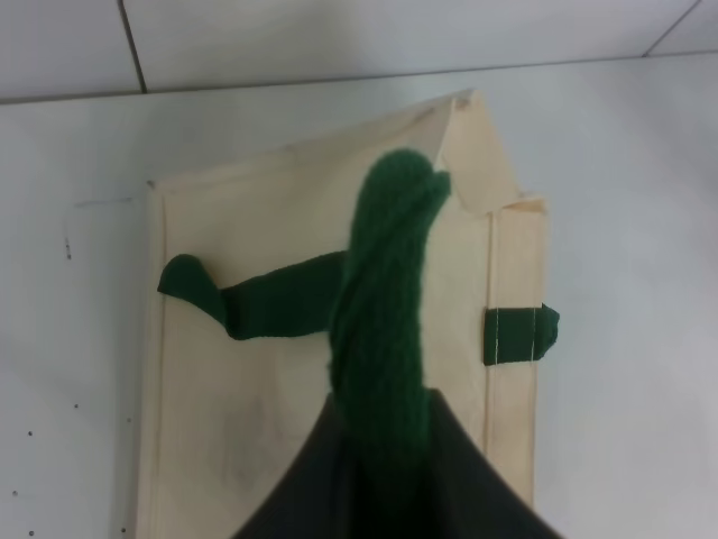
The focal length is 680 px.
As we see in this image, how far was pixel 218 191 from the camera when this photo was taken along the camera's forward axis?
459 millimetres

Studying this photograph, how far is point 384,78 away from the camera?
516 millimetres

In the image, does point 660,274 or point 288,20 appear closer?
point 288,20

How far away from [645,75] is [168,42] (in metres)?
0.370

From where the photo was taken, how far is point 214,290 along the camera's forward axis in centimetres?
43.1

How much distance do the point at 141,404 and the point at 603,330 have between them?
328mm

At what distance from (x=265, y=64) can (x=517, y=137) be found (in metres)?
0.197

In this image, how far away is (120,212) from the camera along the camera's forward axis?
1.524 feet

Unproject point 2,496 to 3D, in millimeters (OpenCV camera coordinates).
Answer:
(-222, 137, 420)

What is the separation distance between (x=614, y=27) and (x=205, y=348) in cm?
36.9

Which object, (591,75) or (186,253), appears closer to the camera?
(186,253)

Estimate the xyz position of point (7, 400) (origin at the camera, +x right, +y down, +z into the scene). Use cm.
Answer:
(-22.5, 7.9, 43.1)

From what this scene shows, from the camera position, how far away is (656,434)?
1.625 ft

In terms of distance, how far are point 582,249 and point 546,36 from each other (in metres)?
0.158

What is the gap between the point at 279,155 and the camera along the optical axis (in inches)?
17.87

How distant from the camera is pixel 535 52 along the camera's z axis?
0.517 m

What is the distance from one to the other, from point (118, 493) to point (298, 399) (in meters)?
0.130

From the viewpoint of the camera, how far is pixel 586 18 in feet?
1.589

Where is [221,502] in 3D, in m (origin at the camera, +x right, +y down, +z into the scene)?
(-0.089, 0.141, 0.422)

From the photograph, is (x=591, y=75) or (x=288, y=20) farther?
(x=591, y=75)

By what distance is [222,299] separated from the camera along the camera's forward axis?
16.87 inches
